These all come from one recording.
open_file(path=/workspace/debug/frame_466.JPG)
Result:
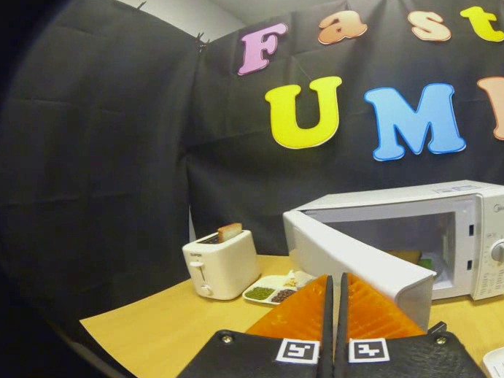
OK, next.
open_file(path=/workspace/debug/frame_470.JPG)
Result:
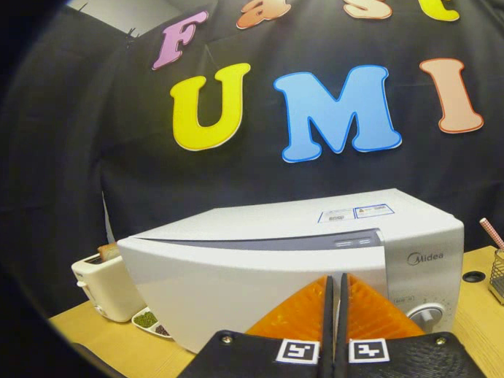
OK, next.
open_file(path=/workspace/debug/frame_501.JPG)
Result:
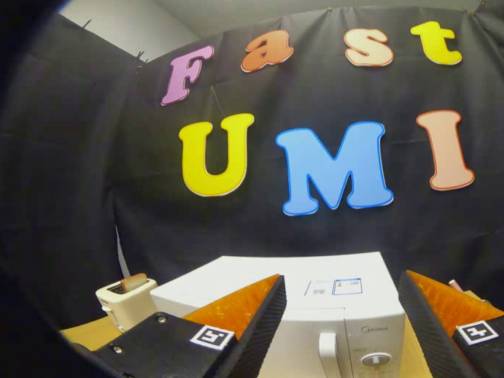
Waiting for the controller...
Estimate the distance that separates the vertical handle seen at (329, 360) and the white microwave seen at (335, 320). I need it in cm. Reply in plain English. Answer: My estimate is 7.4cm.
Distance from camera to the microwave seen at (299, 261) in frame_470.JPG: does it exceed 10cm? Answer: yes
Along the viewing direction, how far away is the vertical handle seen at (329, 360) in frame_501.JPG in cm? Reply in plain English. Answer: 21.8cm, roughly.
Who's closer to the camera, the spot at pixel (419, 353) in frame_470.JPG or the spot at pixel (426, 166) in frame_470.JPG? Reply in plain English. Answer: I'd say the spot at pixel (419, 353) in frame_470.JPG.
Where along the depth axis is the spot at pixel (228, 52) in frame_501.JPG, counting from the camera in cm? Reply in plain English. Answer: It's roughly 88.2cm from the lens.
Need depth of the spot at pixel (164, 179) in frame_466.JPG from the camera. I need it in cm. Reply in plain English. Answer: I'd estimate 103.9cm.
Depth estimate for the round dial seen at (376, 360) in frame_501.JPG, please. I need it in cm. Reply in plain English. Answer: I'd say 20.1cm.
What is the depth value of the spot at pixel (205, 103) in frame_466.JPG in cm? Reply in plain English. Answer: Maybe 111.6cm.
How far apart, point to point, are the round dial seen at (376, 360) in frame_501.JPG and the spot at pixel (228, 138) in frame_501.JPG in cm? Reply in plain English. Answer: About 78.5cm apart.
